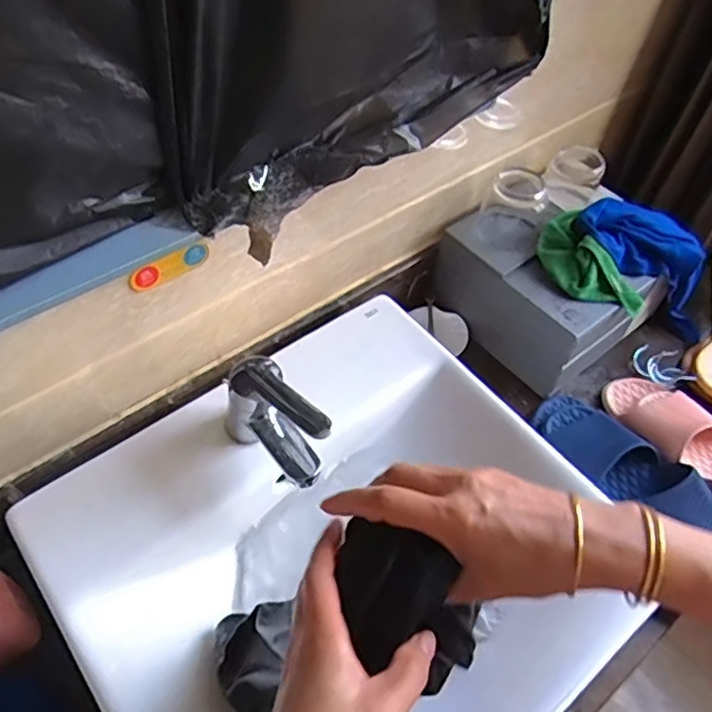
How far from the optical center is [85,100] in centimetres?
40.6

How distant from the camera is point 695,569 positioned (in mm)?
300

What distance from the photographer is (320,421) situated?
531 mm

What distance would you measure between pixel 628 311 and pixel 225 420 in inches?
19.92

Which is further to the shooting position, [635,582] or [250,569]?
[250,569]

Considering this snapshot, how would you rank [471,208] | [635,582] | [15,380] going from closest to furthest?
1. [635,582]
2. [15,380]
3. [471,208]

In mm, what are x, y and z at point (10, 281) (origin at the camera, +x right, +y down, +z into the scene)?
(-254, -55, 462)

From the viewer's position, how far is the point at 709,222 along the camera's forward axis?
4.228 ft

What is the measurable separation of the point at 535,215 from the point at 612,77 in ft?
0.857

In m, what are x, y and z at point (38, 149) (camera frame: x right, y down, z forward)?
(-0.203, -0.132, 0.402)

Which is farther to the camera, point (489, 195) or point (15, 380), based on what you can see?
point (489, 195)

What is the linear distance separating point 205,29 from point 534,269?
513 mm

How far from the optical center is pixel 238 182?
524 mm

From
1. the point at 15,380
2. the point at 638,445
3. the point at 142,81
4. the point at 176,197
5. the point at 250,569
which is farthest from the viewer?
the point at 638,445

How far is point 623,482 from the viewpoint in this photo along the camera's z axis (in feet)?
2.414

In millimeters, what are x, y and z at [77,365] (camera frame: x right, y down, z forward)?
(-261, 8, 591)

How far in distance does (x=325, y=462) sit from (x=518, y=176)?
17.01 inches

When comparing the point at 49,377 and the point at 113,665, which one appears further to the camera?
the point at 49,377

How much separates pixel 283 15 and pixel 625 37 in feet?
1.921

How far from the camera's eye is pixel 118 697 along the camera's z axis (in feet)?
1.633

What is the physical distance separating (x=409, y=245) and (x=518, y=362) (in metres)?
0.214

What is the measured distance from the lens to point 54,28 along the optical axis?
369 millimetres

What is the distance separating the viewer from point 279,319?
0.749 m
